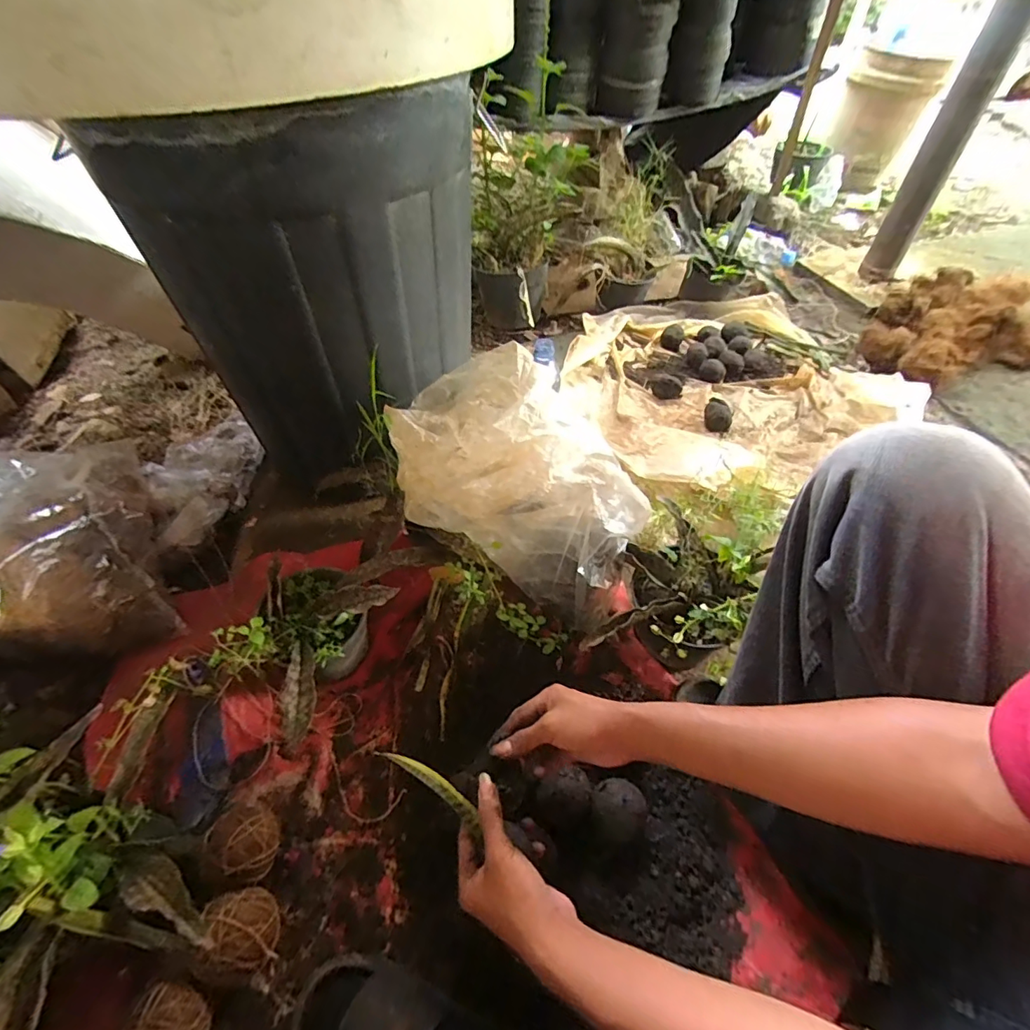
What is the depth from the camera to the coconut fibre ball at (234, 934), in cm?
45.6
